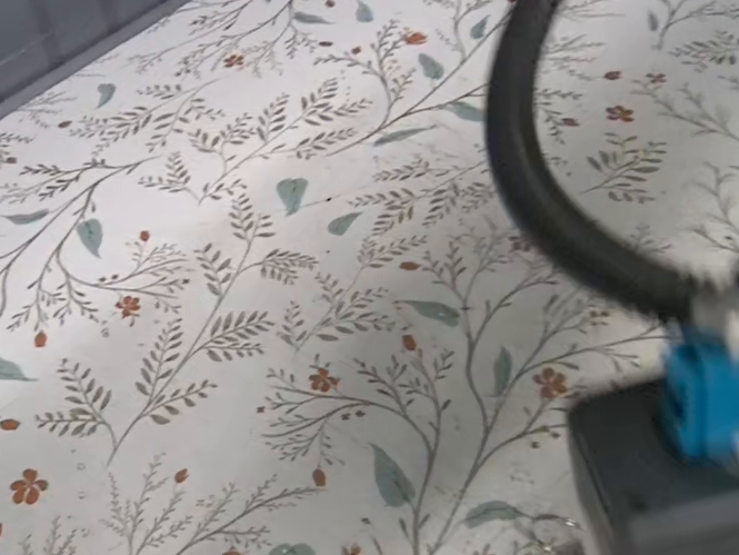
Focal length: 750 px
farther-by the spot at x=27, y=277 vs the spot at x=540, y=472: 0.07 metres.
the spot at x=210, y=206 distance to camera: 0.44 metres.
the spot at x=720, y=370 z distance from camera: 0.12 metres.
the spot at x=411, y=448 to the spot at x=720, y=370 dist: 0.23 metres.
